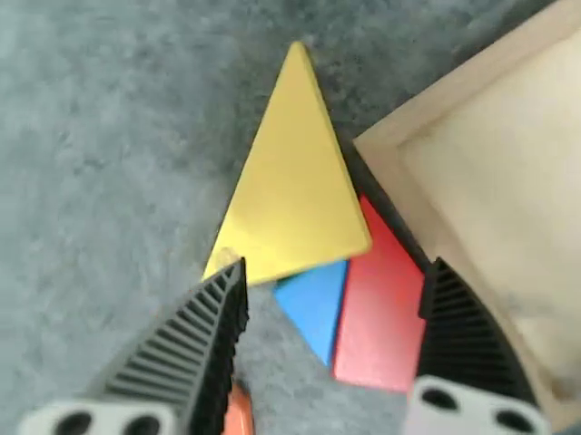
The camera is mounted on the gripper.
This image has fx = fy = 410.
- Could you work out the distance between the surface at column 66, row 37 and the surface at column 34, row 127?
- 0.040 m.
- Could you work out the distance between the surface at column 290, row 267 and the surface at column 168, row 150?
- 0.068 m.
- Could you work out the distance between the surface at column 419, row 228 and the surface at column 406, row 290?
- 0.024 m.
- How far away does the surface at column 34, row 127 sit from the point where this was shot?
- 0.174 m.
